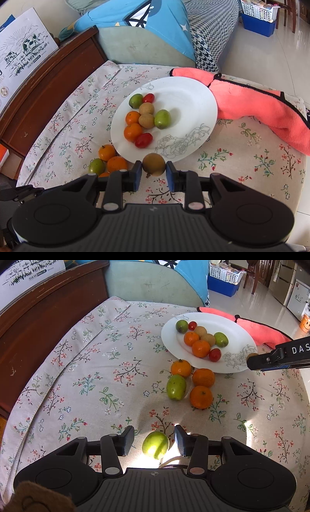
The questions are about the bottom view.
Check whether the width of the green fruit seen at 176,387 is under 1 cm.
no

